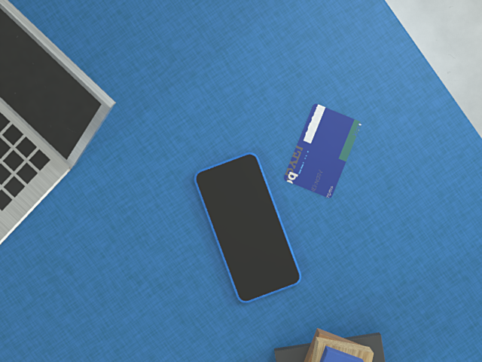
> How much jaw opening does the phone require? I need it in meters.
approximately 0.07 m
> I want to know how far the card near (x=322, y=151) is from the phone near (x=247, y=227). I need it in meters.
approximately 0.11 m
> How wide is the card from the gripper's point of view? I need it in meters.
approximately 0.05 m
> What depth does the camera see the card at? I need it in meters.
approximately 1.72 m
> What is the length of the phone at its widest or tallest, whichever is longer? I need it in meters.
approximately 0.15 m
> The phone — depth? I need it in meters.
approximately 1.72 m
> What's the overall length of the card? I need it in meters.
approximately 0.09 m
